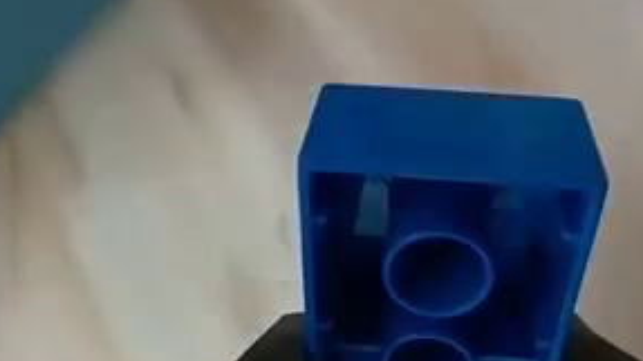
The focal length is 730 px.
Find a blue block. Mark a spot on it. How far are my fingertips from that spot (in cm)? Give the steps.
Where the fingertips would meet: pixel (419, 352), depth ~ 11.0 cm
Blue block: pixel (451, 176), depth ~ 7.3 cm
Forward = object depth - fingertip depth = 7.3 - 11.0 = -3.7 cm
Right of the fingertips ~ 0.0 cm
Down from the fingertips ~ -2.4 cm
Total distance = sqrt(forward**2 + right**2 + down**2) = sqrt((-3.7)**2 + 0.0**2 + (-2.4)**2) = 4.4 cm
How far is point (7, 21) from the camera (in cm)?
27.4
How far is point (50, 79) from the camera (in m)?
0.32
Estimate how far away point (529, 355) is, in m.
0.09
